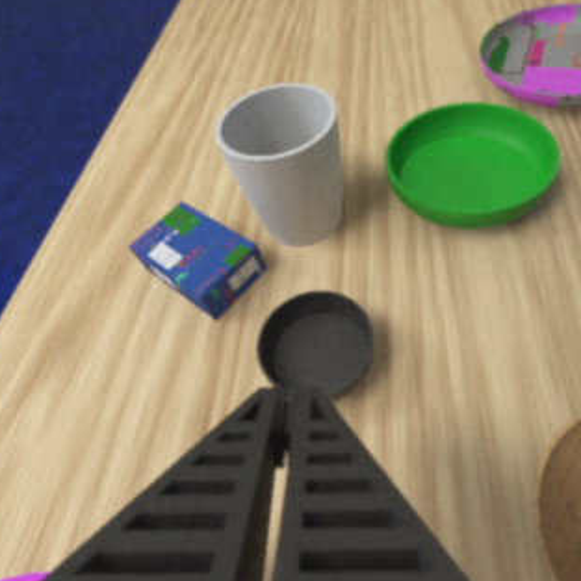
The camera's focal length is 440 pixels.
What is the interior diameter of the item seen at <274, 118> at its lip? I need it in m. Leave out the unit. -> 0.056
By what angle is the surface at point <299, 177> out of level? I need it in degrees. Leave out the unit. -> 87
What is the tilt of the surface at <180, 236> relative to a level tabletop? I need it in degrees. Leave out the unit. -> 0
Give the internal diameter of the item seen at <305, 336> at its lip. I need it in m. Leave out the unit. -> 0.051
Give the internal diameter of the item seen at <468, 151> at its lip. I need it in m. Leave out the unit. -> 0.090
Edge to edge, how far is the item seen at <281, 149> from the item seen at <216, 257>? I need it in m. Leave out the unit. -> 0.015
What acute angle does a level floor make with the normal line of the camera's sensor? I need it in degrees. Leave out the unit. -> 53
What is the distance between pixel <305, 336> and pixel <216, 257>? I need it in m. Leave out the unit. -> 0.065
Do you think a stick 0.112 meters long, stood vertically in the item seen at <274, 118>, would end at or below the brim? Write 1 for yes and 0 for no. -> 0
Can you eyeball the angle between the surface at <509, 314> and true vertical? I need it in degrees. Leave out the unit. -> 90
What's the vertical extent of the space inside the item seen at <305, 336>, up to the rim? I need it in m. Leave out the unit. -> 0.016
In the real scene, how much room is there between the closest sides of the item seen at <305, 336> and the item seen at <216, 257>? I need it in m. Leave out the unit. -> 0.035
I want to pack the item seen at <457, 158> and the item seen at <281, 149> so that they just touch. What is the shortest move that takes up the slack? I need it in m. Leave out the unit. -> 0.026
